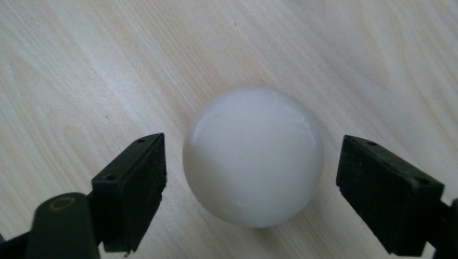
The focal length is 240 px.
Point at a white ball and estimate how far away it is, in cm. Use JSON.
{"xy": [253, 148], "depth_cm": 10.2}
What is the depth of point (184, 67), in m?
0.138
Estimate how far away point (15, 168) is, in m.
0.141
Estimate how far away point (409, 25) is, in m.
0.135
